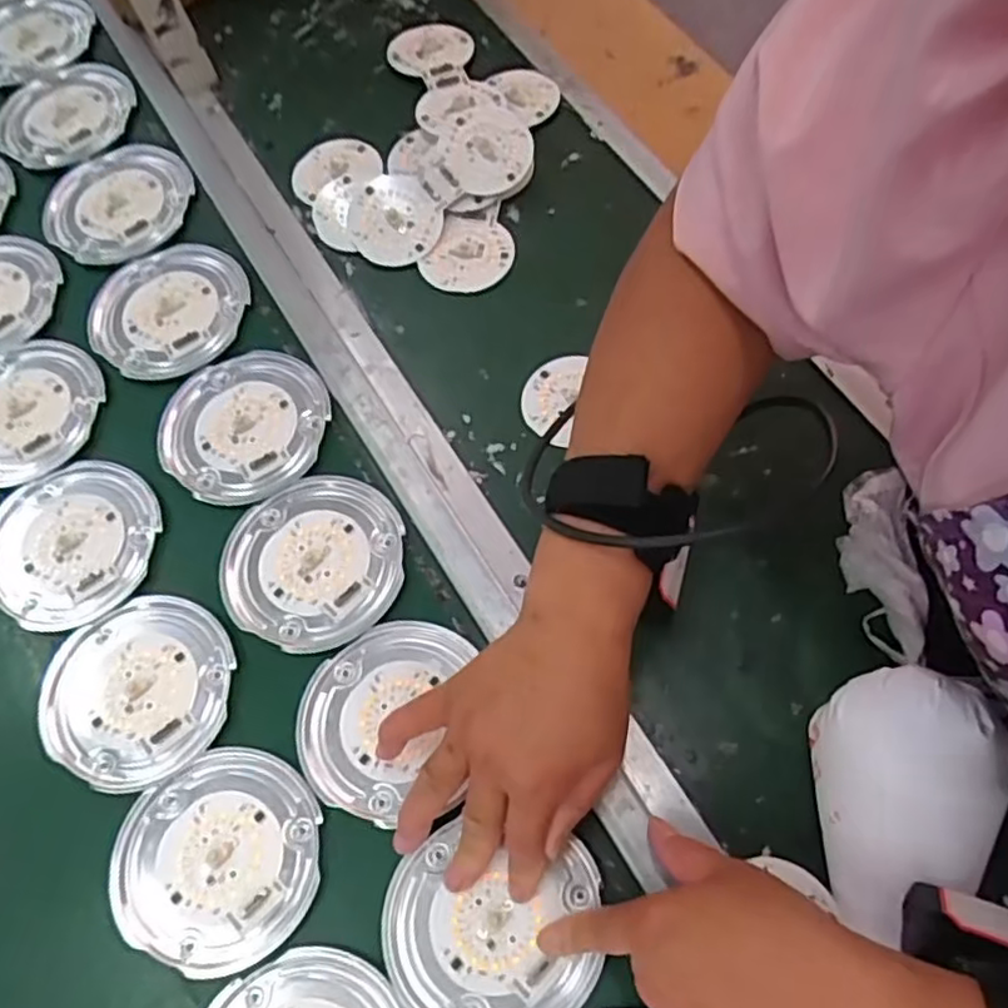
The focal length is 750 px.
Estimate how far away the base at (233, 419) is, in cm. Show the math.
Edges: (159, 422), (330, 422)
Actual size: about 10.5 cm
Apparent size = 330 - 159 = 171 px
Depth = focal length * actual size / apparent size = 750 * 10.5 / 171 = 46.1 cm
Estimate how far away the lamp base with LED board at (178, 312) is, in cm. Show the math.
Edges: (88, 312), (245, 312)
Actual size: about 10.3 cm
Apparent size = 245 - 88 = 157 px
Depth = focal length * actual size / apparent size = 750 * 10.3 / 157 = 49.2 cm
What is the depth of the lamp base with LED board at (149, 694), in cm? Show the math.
Edges: (39, 694), (230, 694)
Actual size: about 10.4 cm
Apparent size = 230 - 39 = 191 px
Depth = focal length * actual size / apparent size = 750 * 10.4 / 191 = 40.8 cm
